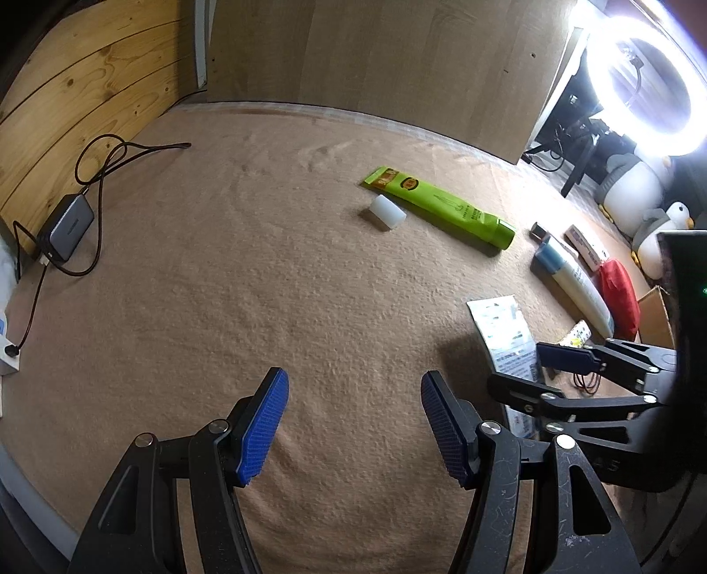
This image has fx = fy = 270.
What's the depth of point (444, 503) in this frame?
13.0 centimeters
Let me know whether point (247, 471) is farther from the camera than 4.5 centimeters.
yes
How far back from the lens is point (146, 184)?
21.2 centimeters
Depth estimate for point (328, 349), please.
16.9 centimeters
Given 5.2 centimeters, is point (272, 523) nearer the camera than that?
no
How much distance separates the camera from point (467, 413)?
8.2 centimeters
